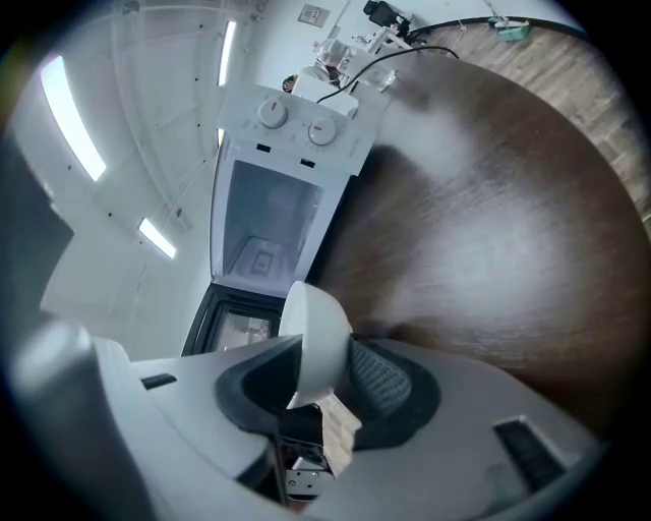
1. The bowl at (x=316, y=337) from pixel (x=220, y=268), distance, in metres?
~0.338 m
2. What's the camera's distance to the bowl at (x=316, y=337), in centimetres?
~9.6 cm
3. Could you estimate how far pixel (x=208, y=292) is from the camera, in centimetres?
~30.4 cm
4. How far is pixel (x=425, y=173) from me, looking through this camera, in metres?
~0.122 m
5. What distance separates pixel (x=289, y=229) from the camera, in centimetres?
~57.6 cm
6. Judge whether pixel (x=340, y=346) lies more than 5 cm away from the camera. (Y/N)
Y
